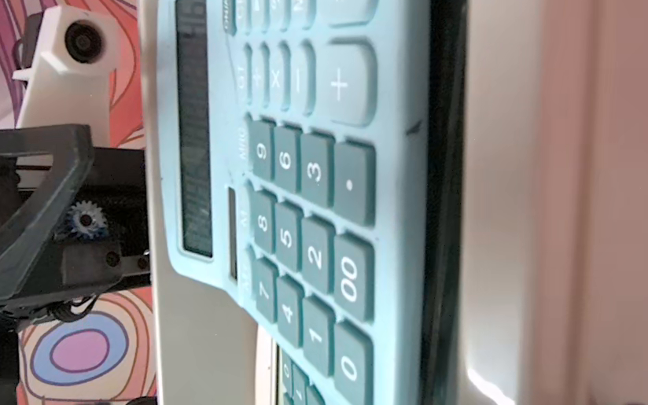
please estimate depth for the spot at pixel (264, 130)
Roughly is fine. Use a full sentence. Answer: Along the camera's viewing axis, the spot at pixel (264, 130) is 15 cm out.
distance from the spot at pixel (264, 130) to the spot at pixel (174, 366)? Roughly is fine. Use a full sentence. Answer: The estimated distance from the spot at pixel (174, 366) to the spot at pixel (264, 130) is 14 cm.
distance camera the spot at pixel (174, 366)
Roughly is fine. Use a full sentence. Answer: The z-distance from the camera to the spot at pixel (174, 366) is 26 cm.
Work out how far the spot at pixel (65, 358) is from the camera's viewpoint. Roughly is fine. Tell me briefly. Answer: The spot at pixel (65, 358) sits 79 cm from the camera.
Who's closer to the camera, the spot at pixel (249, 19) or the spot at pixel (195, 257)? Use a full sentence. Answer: When the spot at pixel (249, 19) and the spot at pixel (195, 257) are compared by distance to the camera, the closer is the spot at pixel (249, 19).
